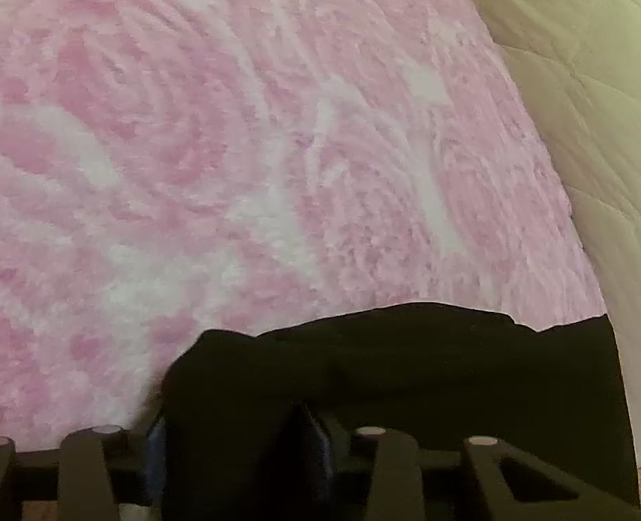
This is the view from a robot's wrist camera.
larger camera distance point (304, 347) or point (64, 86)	point (304, 347)
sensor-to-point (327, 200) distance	229 millimeters
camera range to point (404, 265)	265 millimeters
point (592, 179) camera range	616 millimeters
